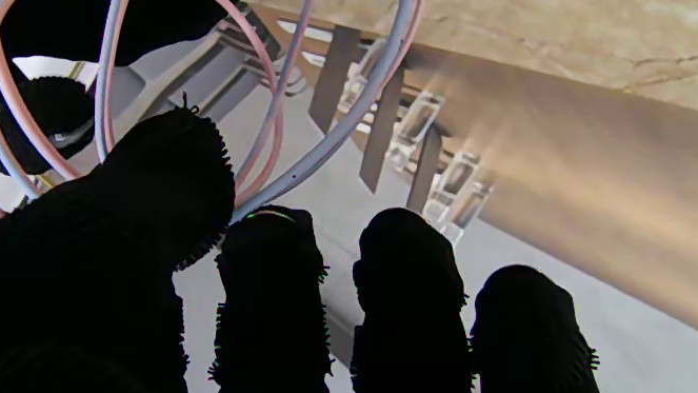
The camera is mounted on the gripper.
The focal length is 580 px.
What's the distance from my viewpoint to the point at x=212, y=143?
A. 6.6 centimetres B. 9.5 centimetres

B

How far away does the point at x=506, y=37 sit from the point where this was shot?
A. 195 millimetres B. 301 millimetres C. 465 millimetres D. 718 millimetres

C

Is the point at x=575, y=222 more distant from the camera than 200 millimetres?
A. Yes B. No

A

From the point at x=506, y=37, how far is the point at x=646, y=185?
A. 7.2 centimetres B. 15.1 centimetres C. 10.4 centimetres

B

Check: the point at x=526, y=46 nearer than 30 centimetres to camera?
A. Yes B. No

B

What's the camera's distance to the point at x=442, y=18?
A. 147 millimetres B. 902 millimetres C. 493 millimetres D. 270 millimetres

C

